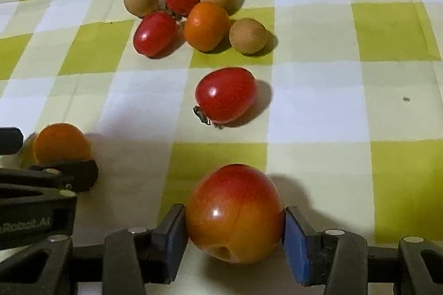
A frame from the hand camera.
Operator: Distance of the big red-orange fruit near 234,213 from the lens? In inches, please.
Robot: 5.0 inches
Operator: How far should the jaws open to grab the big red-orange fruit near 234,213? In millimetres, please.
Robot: 38 millimetres
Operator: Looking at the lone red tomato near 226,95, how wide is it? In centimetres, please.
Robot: 3.6 centimetres
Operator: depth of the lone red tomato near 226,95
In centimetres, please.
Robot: 20.2 centimetres
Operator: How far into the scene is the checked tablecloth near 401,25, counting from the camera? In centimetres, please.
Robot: 23.0 centimetres
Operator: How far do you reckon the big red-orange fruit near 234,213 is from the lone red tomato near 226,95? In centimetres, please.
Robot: 8.9 centimetres
